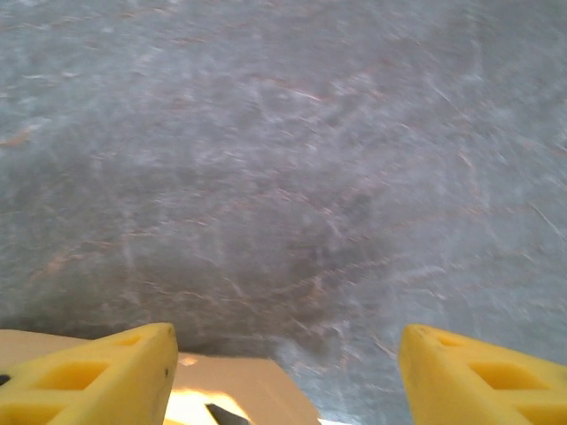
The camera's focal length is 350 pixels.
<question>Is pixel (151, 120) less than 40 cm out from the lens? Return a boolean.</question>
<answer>true</answer>
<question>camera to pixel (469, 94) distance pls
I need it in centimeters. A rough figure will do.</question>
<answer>approximately 21 cm</answer>
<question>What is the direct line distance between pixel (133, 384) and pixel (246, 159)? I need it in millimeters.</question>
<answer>approximately 175 mm</answer>
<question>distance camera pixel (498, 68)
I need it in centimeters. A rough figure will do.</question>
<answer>approximately 20 cm</answer>
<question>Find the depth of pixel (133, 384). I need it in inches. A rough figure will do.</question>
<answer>approximately 3 in</answer>
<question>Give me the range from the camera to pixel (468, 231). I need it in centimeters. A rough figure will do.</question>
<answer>approximately 21 cm</answer>
